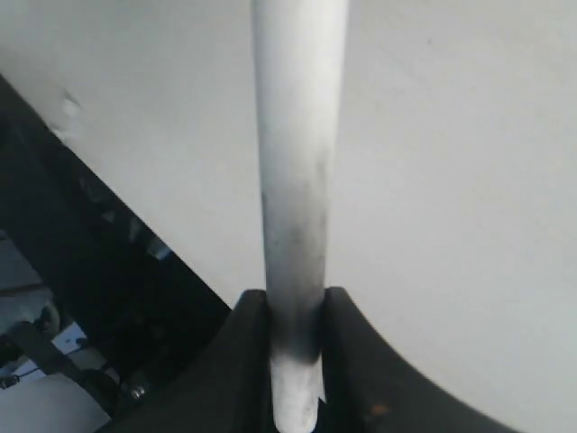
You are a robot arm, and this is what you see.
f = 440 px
What's the camera depth reading for pixel [143, 305]? Answer: 45.8 centimeters
Where along the depth axis is pixel [196, 389], counting from the camera? Answer: 7.3 centimeters
Would you say pixel [186, 309] sits under 24 centimeters away from the camera? Answer: No
depth of pixel [176, 212] relative to pixel [283, 397], how much more Answer: 18.7 centimeters
What's the spatial distance between pixel [115, 47] and pixel [283, 397]? Answer: 27.3 centimeters
Depth reading at pixel [115, 47]? Answer: 31.1 centimeters
Give an estimate of the distance between pixel [196, 389] and pixel [186, 309]. Answer: 37.5 centimeters
